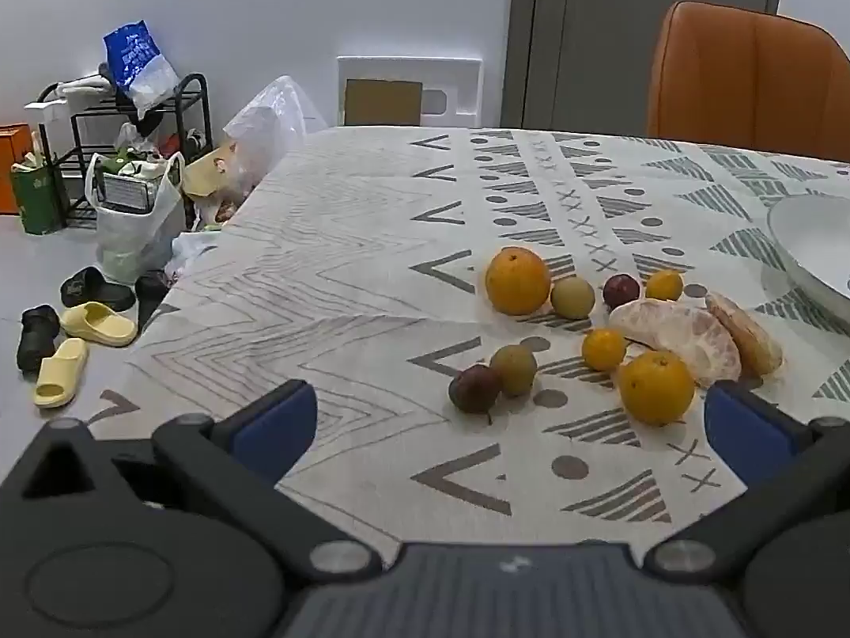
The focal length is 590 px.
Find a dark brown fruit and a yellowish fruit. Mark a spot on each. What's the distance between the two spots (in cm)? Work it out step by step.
Dark brown fruit: pixel (474, 389), depth ≈ 28.8 cm
Yellowish fruit: pixel (654, 386), depth ≈ 28.7 cm
Offset across the image ≈ 9.1 cm
Depth offset = 28.8 - 28.7 = 0.1 cm
Straight-line distance = sqrt(offset across the image^2 + depth offset^2) = sqrt(9.1^2 + 0.1^2) = 9.1 cm
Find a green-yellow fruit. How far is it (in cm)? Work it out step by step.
Pixel: (513, 365)
Opposite edges: (504, 346), (527, 393)
Size in the image = sqrt((527 - 504)^2 + (393 - 346)^2) = 52 px
Actual size ≈ 2.8 cm
Depth = focal length * actual size / size in the image = 590 * 2.8 / 52 = 31.8 cm
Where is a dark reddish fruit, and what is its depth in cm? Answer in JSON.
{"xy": [619, 290], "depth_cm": 37.7}
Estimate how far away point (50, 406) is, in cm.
103.2
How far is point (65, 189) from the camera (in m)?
1.71
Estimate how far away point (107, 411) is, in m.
0.25
